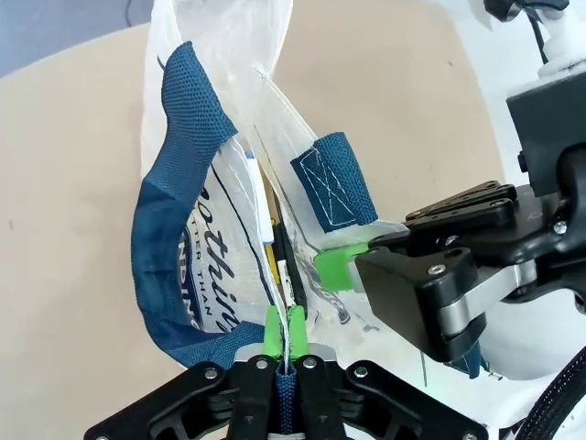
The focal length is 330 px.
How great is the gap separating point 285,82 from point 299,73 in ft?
0.10

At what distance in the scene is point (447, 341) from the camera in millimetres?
88

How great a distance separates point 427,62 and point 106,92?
55.6 centimetres

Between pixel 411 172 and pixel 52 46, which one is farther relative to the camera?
pixel 52 46

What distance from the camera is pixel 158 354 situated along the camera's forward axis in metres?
0.37

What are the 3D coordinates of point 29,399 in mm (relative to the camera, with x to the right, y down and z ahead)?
(-329, 221, 293)

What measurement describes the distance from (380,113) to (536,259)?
461 mm

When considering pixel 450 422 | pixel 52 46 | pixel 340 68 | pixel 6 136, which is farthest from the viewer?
pixel 52 46

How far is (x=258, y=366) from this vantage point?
3.93 inches

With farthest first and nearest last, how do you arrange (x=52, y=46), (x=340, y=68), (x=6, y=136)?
(x=52, y=46)
(x=340, y=68)
(x=6, y=136)

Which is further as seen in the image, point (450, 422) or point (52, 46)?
point (52, 46)

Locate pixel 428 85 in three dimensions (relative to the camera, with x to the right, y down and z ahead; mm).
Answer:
(271, -267, 550)

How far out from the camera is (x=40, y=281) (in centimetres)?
31.0

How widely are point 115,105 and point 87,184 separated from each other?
0.10 metres

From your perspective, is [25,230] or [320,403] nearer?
[320,403]

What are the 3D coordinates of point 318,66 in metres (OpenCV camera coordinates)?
(0.048, -0.237, 0.451)

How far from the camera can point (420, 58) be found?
1.779ft

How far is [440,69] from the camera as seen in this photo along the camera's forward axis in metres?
0.57

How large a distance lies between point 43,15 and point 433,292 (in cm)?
154.0

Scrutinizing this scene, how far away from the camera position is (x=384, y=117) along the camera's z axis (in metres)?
0.50

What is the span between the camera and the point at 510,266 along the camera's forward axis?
8.9cm

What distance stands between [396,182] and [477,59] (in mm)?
397

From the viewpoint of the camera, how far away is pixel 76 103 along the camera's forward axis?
0.32m
